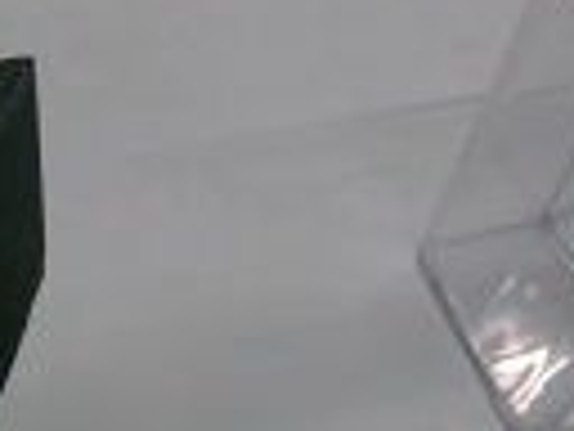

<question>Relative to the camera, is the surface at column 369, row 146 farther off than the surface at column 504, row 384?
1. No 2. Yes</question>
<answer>2</answer>
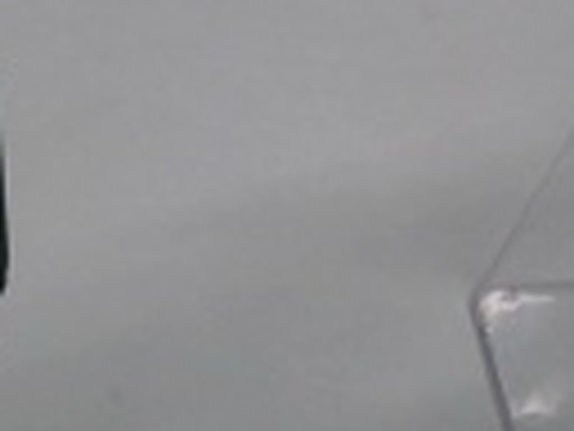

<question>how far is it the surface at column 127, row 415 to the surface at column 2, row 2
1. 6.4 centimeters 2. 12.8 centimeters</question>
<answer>2</answer>
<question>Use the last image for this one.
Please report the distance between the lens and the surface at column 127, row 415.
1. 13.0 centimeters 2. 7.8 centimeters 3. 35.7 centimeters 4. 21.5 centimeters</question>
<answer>4</answer>
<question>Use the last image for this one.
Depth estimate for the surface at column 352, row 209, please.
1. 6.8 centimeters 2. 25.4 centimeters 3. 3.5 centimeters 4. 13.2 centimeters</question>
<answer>2</answer>
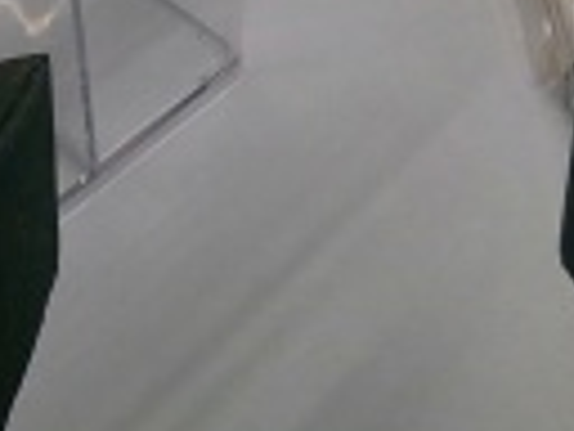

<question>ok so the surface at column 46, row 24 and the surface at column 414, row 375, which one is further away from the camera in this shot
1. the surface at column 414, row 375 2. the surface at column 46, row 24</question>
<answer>1</answer>
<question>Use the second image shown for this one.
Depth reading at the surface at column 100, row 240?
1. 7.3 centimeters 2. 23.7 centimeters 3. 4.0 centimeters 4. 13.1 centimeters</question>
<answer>2</answer>
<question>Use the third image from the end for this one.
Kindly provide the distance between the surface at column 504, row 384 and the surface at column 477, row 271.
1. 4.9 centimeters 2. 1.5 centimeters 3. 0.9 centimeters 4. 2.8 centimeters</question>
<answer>4</answer>
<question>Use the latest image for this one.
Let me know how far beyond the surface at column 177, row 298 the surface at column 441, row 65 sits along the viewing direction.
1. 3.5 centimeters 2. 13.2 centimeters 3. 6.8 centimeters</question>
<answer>1</answer>
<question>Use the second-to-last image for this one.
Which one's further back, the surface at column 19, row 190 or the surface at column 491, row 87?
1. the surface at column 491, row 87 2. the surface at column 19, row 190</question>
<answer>1</answer>
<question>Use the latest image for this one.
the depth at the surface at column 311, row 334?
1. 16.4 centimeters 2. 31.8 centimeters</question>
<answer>1</answer>
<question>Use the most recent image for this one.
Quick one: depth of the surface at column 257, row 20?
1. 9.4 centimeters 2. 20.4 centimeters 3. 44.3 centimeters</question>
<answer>2</answer>
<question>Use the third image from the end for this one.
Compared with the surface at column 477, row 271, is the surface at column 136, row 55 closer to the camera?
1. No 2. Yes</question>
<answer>1</answer>
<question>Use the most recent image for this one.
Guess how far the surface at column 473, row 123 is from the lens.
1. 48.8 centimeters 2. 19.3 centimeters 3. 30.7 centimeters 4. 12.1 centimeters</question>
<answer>2</answer>
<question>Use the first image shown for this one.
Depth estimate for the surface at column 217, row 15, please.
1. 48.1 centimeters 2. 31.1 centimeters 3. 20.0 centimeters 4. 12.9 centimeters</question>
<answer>2</answer>
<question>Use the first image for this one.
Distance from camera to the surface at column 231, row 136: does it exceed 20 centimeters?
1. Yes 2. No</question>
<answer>1</answer>
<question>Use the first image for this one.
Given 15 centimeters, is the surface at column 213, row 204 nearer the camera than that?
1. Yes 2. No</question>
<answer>2</answer>
